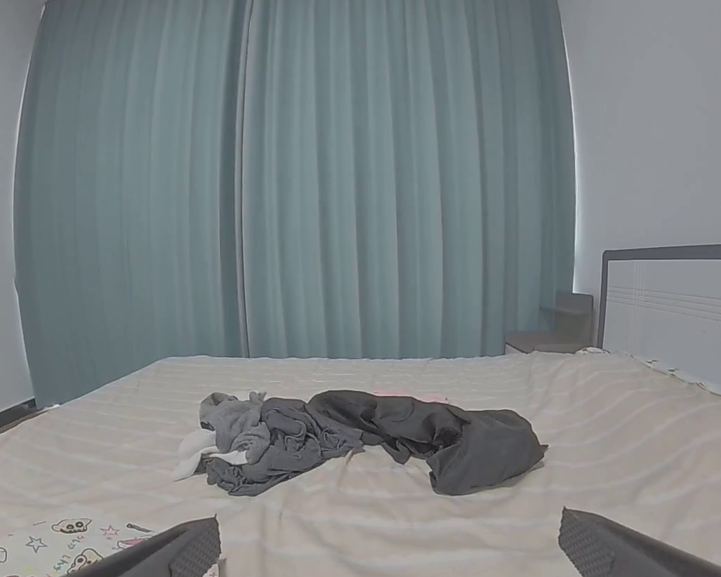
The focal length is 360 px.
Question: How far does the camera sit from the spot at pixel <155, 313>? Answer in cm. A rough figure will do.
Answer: Around 185 cm.

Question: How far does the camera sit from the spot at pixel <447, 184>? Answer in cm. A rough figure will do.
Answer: Around 173 cm.

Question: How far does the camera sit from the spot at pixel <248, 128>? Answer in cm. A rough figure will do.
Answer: Around 175 cm.

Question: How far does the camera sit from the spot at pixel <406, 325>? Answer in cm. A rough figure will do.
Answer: Around 177 cm.

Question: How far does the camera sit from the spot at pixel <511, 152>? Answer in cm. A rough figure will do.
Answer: Around 172 cm.

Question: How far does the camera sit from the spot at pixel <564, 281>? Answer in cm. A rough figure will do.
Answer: Around 174 cm.

